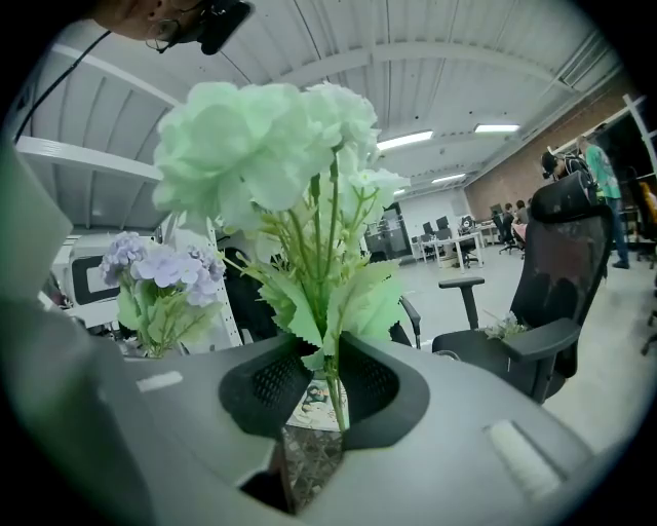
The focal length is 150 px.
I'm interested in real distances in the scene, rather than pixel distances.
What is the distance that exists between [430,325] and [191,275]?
2230 millimetres

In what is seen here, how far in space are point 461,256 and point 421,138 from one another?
246.2 cm

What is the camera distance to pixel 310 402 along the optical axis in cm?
31.1

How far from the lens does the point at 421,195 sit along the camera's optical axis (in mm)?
4707

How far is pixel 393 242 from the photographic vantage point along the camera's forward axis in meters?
4.697

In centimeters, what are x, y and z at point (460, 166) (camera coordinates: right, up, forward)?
(428.6, 297.1, 380.0)

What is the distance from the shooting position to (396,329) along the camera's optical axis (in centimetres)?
93.6

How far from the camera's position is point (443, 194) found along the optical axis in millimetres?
4611

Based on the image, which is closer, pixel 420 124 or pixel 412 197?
pixel 420 124

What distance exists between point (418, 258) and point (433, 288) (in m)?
2.202

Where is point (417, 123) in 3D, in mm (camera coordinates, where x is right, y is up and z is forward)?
(1524, 2330, 2008)

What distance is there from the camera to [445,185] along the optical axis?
4.566m

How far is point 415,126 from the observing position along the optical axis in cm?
209.2

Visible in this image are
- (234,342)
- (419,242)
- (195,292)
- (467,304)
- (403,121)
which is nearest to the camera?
(195,292)

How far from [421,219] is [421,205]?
480mm

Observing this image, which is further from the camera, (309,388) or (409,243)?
(409,243)

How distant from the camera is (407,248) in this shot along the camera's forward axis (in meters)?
4.619
